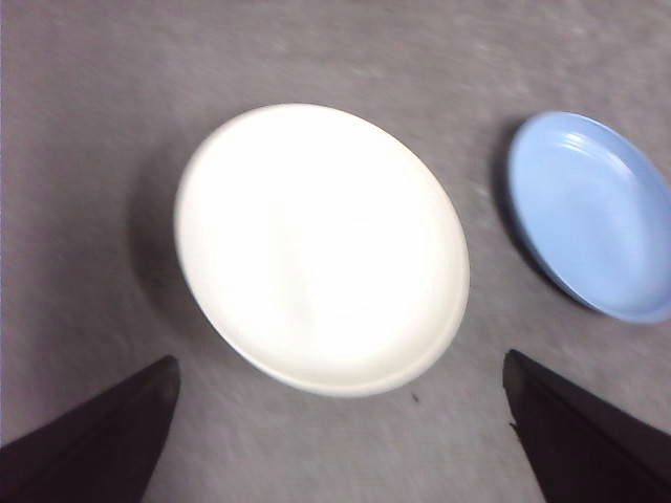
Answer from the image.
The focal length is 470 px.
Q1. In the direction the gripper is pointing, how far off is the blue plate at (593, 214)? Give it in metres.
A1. Roughly 0.332 m

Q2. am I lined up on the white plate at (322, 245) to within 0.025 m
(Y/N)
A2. N

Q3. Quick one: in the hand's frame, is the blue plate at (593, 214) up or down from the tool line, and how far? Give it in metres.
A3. Down 0.054 m

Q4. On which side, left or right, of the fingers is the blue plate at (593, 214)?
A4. Right

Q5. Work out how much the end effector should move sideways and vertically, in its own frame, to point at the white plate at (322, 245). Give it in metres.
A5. Left 0.016 m, down 0.045 m

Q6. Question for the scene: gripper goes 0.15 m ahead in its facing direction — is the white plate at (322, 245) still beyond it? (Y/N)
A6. Y

